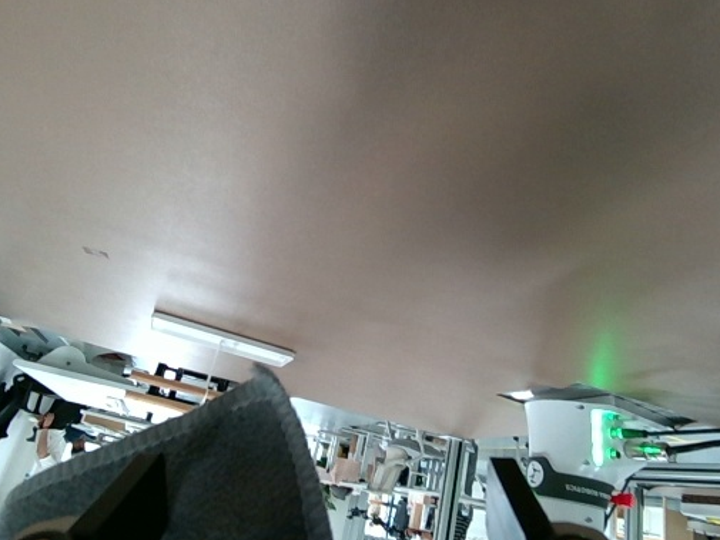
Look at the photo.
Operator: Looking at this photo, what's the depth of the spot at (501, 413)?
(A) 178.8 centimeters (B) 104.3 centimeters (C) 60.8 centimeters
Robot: B
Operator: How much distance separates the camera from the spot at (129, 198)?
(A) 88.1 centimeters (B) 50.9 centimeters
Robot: B
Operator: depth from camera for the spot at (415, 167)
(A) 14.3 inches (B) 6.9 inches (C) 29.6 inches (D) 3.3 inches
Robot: A
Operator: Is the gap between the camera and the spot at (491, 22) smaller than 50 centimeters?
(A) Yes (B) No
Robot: A
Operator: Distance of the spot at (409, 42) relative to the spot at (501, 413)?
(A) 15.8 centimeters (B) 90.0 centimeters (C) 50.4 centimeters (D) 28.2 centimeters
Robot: B
